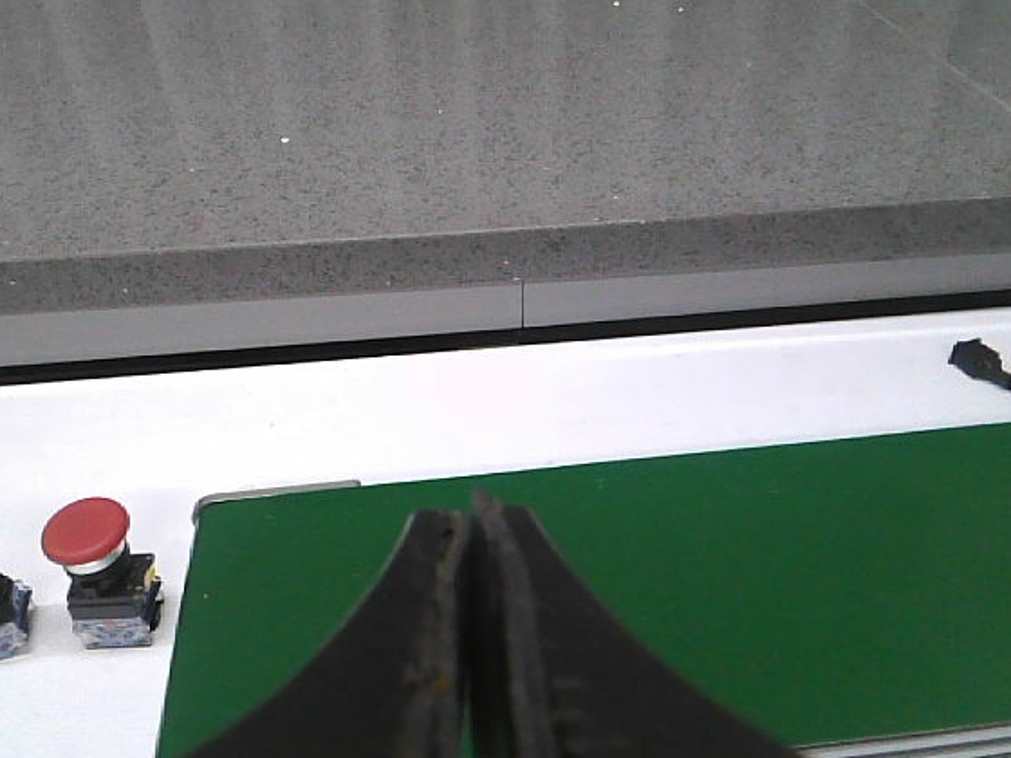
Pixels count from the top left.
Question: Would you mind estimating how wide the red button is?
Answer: 38 mm.

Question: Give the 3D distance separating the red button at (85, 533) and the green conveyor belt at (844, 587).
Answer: 335 mm.

